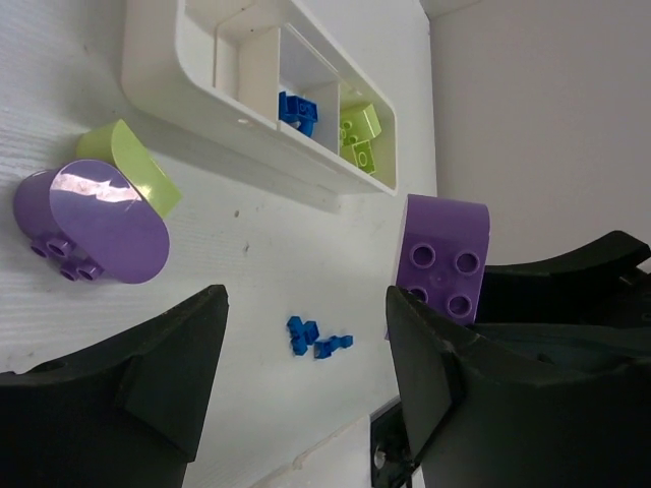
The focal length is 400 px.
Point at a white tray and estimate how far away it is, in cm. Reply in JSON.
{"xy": [209, 63], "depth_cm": 27.1}
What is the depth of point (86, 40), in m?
0.202
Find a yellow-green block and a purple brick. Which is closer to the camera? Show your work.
Yellow-green block: at (114, 144), depth ≈ 17.9 cm
Purple brick: at (446, 236), depth ≈ 15.0 cm
Depths: 15.0 < 17.9
Answer: purple brick
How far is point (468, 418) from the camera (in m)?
0.071
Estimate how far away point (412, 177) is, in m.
0.651
